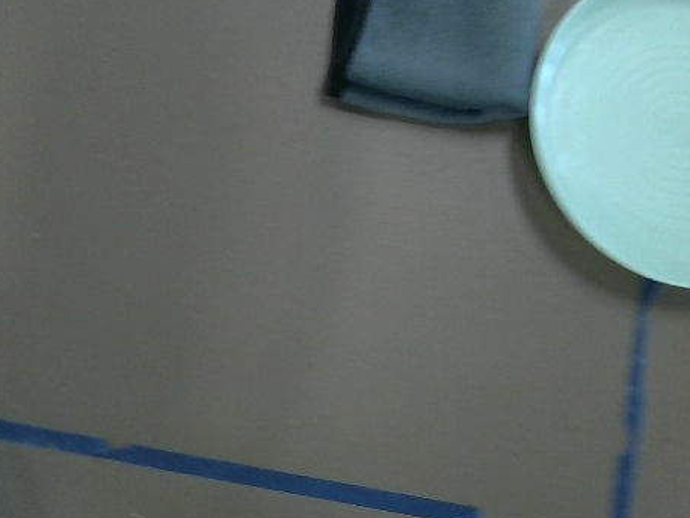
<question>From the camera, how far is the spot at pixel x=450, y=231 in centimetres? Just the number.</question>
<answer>38.5</answer>
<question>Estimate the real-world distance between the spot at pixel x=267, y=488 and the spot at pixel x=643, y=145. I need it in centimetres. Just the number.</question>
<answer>27.8</answer>
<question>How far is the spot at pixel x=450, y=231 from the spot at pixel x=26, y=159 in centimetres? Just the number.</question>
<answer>23.3</answer>
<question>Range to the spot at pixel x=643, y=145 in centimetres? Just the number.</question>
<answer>40.1</answer>
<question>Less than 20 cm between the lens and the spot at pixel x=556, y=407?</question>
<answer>no</answer>
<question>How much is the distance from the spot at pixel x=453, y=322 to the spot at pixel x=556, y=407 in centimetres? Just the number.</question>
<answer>7.0</answer>
